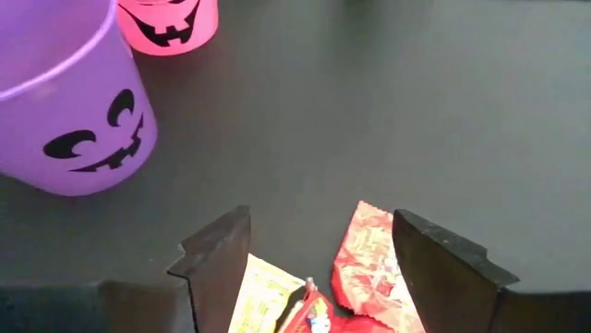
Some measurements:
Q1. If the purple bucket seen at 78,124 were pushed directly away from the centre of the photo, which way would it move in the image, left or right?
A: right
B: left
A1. B: left

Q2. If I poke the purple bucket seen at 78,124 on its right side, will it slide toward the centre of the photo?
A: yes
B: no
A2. B: no

